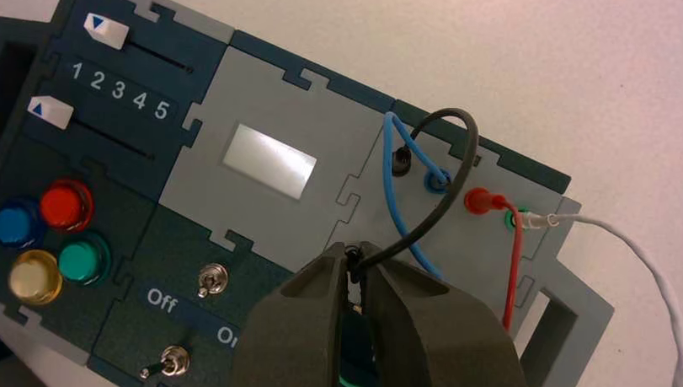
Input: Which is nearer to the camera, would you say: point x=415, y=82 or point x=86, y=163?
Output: Point x=86, y=163.
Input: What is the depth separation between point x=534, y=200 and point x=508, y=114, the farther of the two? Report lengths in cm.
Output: 8.5 cm.
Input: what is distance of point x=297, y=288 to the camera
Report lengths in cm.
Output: 9.2 cm.
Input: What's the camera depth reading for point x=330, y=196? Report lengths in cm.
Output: 19.6 cm.
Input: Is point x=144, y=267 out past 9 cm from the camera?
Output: Yes.
